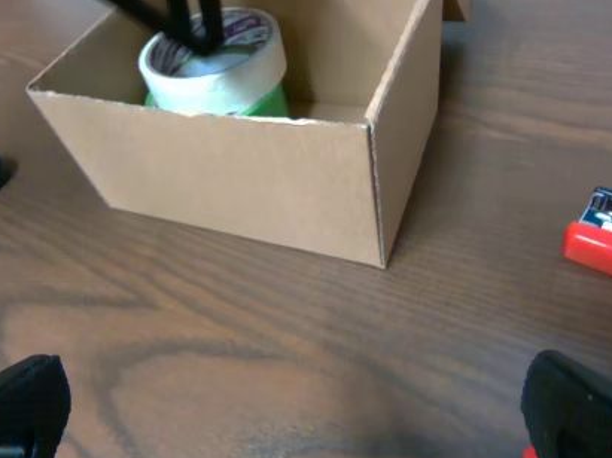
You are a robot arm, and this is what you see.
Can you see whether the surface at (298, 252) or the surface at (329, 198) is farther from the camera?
the surface at (298, 252)
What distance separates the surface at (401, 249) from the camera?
0.263 metres
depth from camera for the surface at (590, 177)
0.273 metres
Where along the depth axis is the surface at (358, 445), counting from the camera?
0.205 metres
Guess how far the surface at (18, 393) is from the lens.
0.083 metres
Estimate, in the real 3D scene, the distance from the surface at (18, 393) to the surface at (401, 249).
0.208 metres
